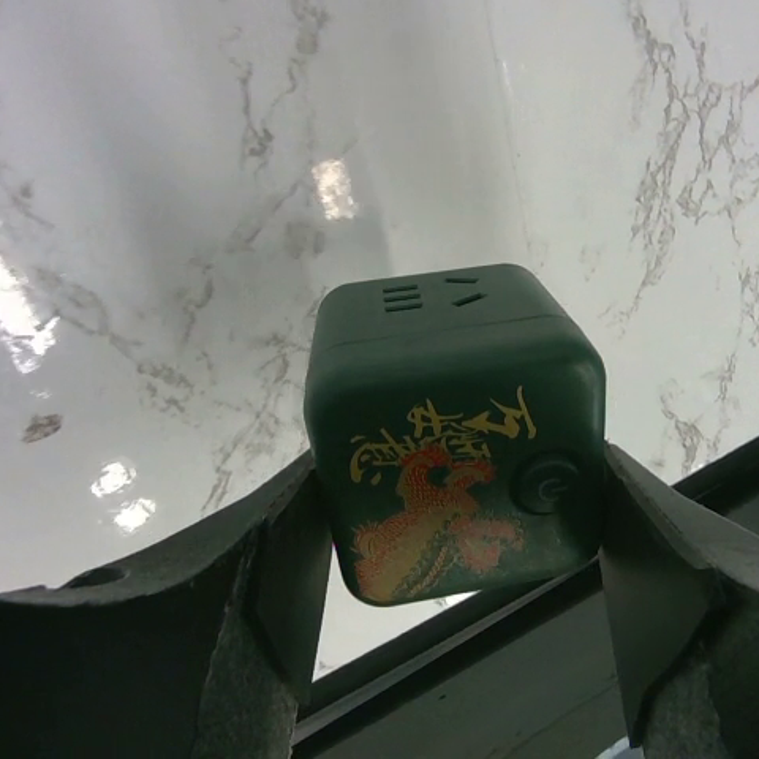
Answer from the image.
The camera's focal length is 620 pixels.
Question: For a two-finger grasp, how wide is the dark green cube plug at x=457, y=435? (in centimeters) Number only.
Answer: 5.1

